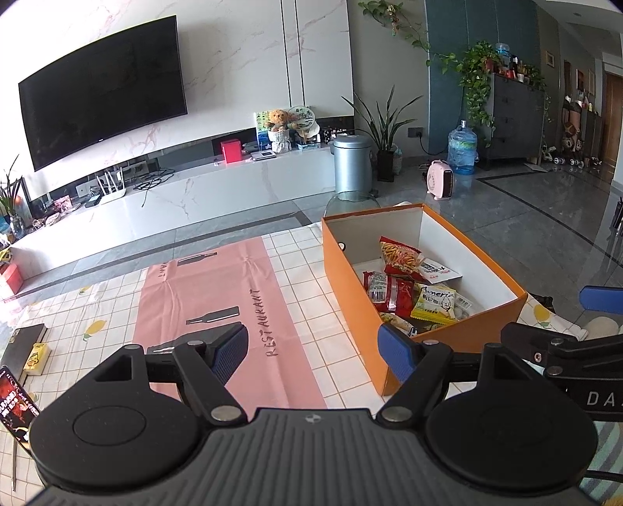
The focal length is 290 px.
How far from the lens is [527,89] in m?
2.012

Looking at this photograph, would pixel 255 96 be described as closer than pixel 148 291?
No

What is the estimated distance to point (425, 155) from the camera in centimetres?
244.2

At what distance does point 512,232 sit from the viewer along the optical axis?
138.9cm

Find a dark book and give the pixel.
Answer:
(23,344)

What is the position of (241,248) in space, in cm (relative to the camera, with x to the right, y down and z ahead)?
(-16.3, -3.1, 66.4)

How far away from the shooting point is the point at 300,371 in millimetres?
384

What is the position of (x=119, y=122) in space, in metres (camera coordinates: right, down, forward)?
(-1.222, -0.887, 1.388)

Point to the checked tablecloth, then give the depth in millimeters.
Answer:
[295,272], 571 millimeters

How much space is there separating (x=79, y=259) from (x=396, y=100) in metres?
2.742

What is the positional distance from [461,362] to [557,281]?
4.735ft

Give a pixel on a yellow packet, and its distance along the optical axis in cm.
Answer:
[434,306], 38.2 cm

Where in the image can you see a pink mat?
[218,295]

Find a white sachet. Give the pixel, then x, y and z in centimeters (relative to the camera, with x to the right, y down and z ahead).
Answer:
(440,270), at (22.9, 1.6, 48.3)

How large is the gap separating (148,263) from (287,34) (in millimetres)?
1734

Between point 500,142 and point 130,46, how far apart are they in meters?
3.146

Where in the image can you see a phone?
(17, 412)

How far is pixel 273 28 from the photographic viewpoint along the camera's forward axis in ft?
4.838

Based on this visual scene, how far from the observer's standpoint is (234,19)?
4.457 ft

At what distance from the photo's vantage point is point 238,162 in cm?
178.5

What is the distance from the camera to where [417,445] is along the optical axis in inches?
1.95

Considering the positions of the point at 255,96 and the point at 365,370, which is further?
the point at 255,96
